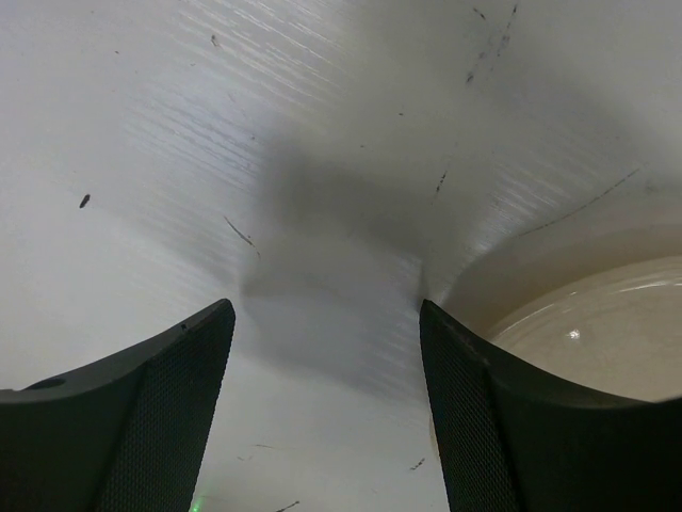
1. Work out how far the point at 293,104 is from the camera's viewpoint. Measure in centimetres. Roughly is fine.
Close to 12 centimetres.
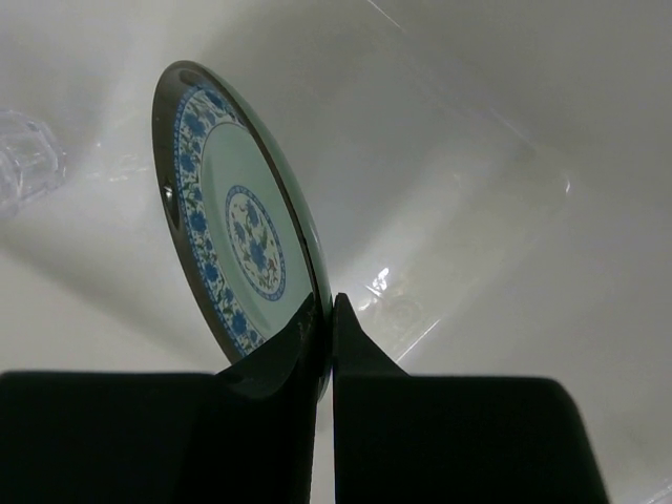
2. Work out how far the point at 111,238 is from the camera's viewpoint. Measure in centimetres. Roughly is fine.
Close to 24 centimetres.
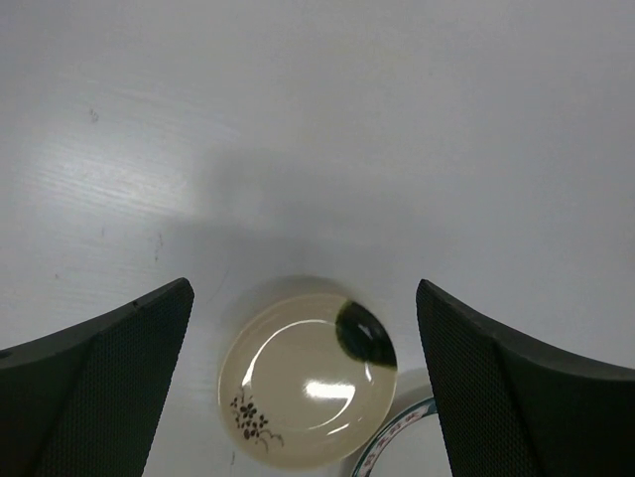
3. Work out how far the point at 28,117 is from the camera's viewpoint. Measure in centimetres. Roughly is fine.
Close to 26 centimetres.
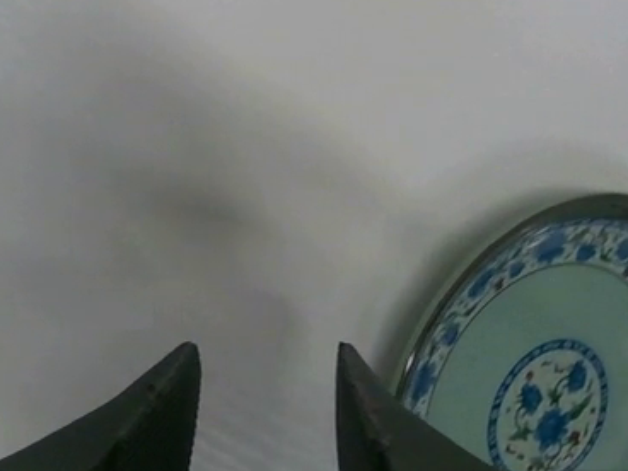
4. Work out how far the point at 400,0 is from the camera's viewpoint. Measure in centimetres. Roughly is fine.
Close to 19 centimetres.
